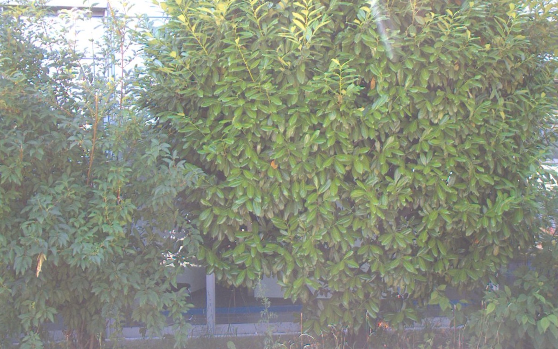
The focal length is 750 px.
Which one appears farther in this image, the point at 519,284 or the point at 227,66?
the point at 519,284

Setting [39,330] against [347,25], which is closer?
[347,25]

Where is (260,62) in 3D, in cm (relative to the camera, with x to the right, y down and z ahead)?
(-13, -75, 524)

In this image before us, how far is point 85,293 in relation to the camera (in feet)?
17.1

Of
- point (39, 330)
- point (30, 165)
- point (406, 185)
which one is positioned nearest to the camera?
point (30, 165)

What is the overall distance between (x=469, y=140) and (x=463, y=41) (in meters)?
0.67

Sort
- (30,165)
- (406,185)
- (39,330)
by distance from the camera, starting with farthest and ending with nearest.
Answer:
(39,330)
(406,185)
(30,165)

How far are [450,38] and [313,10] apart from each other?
3.14ft

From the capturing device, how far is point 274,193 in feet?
16.9

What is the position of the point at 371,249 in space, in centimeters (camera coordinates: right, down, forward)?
(66, 51, 537)

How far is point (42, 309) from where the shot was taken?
4.88 meters

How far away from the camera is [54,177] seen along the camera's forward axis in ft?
17.1

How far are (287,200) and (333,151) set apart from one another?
1.62 ft

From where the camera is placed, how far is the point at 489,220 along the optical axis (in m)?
5.22

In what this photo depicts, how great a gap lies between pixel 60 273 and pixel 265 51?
6.51 ft

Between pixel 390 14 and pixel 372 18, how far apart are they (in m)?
0.15

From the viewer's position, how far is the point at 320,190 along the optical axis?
5095mm

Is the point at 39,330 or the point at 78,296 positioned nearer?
the point at 78,296

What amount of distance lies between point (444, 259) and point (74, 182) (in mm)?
2711

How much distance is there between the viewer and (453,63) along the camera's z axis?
5.11 meters

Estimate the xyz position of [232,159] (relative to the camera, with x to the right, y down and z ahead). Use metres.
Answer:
(-0.32, -0.10, 5.13)

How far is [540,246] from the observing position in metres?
6.57

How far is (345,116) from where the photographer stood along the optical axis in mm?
4925
